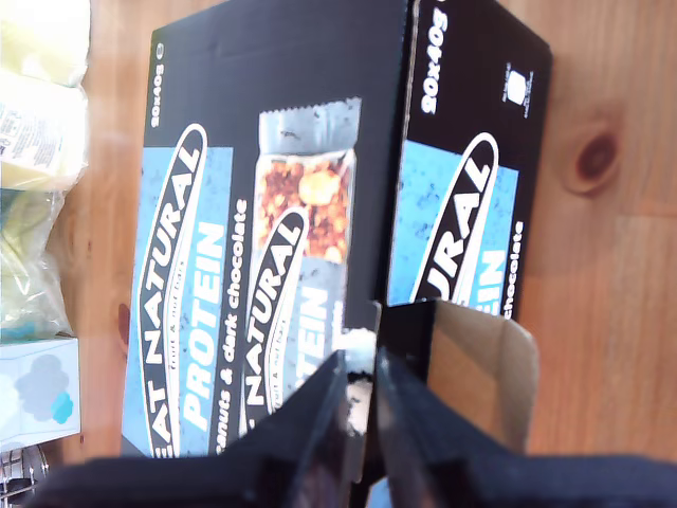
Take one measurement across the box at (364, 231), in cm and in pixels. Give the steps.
True size ~ 14.8 cm
Edges: (139, 214), (505, 242)
Size in the image = sqrt((505 - 139)**2 + (242 - 214)**2) = 367 px
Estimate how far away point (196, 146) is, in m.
0.176
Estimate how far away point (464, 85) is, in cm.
13.4
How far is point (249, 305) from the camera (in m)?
0.154
